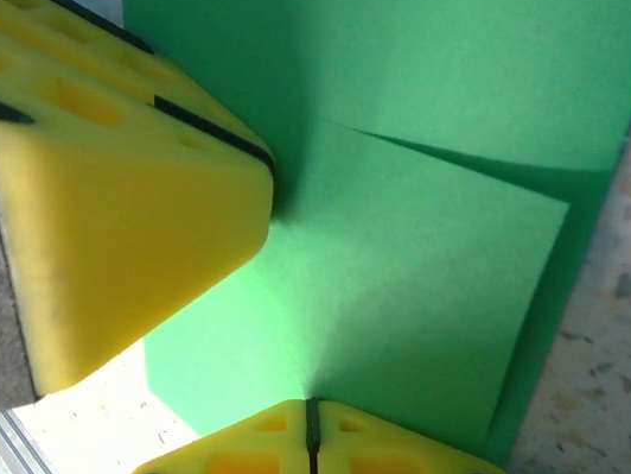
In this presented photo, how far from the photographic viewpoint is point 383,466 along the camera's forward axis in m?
0.069

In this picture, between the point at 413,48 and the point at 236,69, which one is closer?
the point at 413,48

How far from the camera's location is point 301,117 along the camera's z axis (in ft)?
0.249

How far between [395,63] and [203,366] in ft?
0.278

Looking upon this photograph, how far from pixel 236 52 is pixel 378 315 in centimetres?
5.1

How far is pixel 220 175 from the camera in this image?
6.2 cm

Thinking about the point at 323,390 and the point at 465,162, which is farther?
the point at 323,390

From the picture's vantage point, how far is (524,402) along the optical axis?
6.5 cm

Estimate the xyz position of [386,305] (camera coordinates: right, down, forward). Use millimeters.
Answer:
(11, 11, 74)

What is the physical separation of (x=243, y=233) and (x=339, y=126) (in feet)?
0.072

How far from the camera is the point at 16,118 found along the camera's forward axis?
0.043 m

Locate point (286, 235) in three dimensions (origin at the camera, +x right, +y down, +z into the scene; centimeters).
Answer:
(-0.5, 0.0, 8.5)

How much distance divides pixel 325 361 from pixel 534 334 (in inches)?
1.49

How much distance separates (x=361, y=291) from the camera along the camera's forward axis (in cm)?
7.7

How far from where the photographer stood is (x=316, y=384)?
0.292ft

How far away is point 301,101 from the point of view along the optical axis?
0.075 metres

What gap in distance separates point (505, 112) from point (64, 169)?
0.164ft

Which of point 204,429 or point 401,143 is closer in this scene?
point 401,143

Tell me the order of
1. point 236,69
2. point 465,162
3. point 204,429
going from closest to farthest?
1. point 465,162
2. point 236,69
3. point 204,429

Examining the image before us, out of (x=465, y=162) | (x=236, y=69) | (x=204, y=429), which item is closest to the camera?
(x=465, y=162)

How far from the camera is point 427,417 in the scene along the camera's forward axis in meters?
0.074

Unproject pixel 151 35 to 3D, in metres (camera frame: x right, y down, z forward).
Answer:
(-0.033, -0.041, 0.094)

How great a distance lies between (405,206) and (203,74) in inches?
1.86
